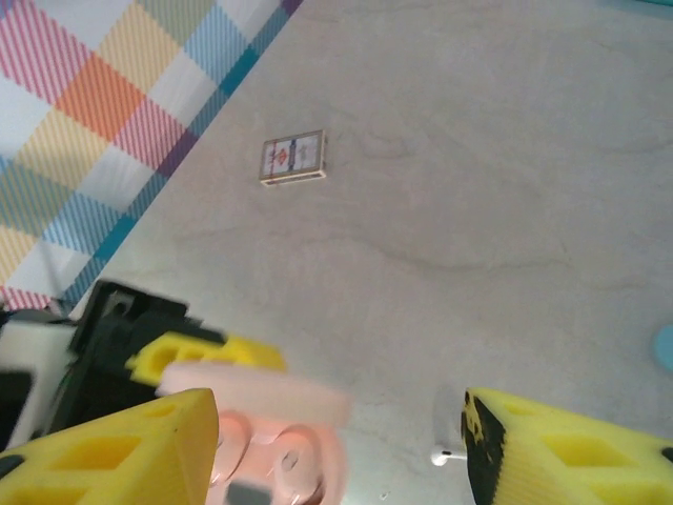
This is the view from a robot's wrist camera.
> Find the distance between the case at 268,448 and the camera. [inches] Roughly is fine.
5 inches
> Any idea how far point 42,74 is from the case at 268,448? [inches] Roughly is fine.
23 inches
> Which one is more in the foreground, point 461,54 or point 47,298?
point 461,54
> Could you estimate how far point 212,213 is from the camera? [inches] Roughly is fine.
23 inches
> Between point 47,298 and point 461,54, how far is it? [inches] Roughly is fine.
28 inches
